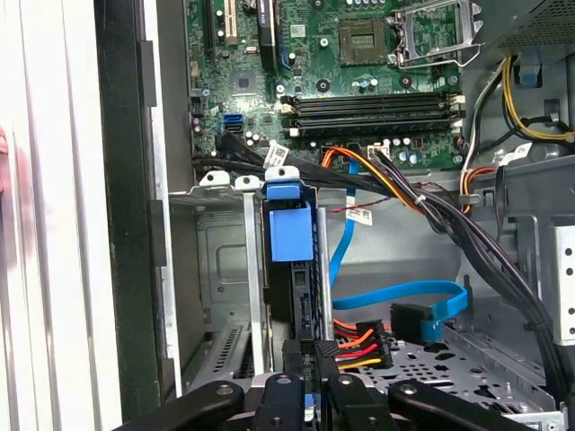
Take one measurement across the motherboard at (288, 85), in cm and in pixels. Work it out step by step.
Actual size ≈ 24.5 cm
Endpoints: (190, 85), (459, 85)
Size in the image = 459 - 190 = 269 px
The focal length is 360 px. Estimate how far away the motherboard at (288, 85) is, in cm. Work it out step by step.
Distance = focal length × actual size / size in the image = 360 × 24.5 / 269 = 32.8 cm
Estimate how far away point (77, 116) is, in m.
0.339
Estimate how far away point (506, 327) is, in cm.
28.3
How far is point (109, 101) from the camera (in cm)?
16.3
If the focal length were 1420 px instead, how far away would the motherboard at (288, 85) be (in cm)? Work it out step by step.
Distance = focal length × actual size / size in the image = 1420 × 24.5 / 269 = 129.3 cm
